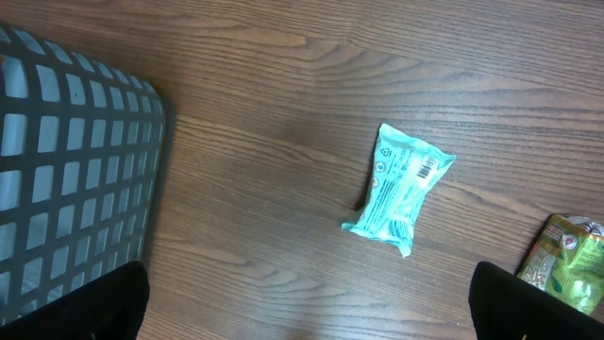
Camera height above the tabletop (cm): 36.5
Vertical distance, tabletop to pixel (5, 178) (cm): 21.8
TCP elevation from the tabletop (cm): 27.7
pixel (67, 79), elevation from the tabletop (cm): 17.5
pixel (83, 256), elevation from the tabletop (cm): 14.4
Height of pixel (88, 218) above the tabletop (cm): 14.5
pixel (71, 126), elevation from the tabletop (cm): 17.3
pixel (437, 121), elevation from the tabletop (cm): 0.0
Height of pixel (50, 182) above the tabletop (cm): 18.7
